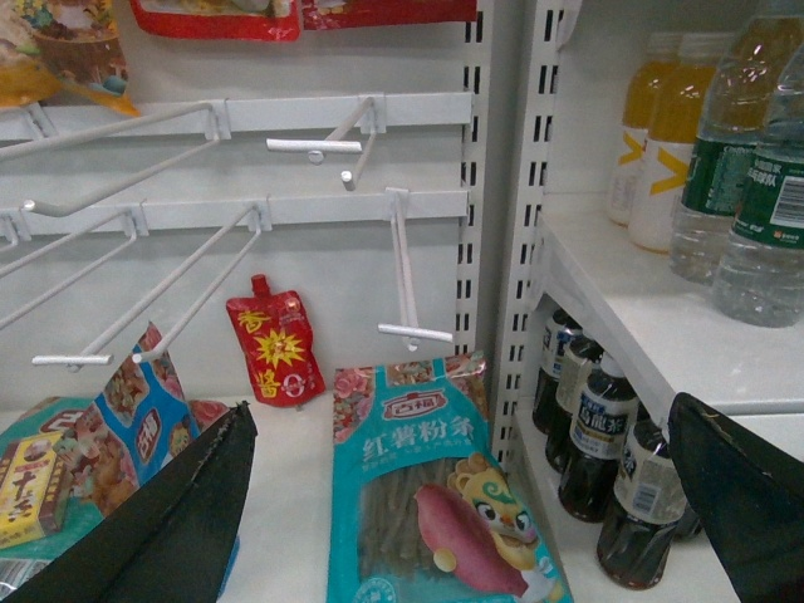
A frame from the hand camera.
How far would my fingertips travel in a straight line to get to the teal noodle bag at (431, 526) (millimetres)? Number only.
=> 378
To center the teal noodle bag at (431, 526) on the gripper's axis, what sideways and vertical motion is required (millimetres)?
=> 9 right and 313 down
